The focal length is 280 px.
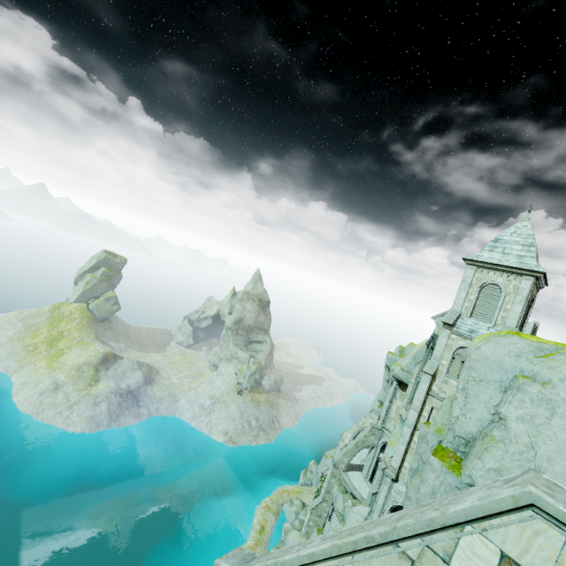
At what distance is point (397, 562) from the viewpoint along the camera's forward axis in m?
4.55

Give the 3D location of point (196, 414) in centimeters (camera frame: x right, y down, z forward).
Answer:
(-1812, 2760, 5947)

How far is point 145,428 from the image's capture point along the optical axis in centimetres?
5366

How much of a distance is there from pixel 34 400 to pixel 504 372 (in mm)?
65361

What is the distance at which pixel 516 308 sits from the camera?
23250mm

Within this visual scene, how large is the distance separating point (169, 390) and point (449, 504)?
2681 inches

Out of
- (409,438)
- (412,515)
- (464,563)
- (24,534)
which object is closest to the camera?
(464,563)

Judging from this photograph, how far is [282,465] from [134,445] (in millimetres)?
29478

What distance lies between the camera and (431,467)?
27.6 ft

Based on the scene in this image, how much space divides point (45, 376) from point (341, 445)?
53.9 metres

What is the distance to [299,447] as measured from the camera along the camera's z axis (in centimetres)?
6438

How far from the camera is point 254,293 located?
256 feet

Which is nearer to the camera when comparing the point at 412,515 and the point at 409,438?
the point at 412,515

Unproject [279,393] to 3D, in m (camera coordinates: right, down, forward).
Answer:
(-1.07, 29.50, 75.81)

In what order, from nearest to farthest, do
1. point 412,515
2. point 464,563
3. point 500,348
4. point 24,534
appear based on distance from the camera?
point 464,563 → point 412,515 → point 500,348 → point 24,534

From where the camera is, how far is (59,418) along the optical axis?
155 feet

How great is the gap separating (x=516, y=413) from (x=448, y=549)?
16.0ft

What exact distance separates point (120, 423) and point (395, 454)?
158 feet

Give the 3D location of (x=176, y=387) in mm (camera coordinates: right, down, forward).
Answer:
(-24335, 23931, 64625)

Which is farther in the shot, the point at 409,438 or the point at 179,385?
the point at 179,385

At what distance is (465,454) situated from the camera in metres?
8.30

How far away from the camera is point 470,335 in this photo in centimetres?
2431

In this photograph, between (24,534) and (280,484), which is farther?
(280,484)
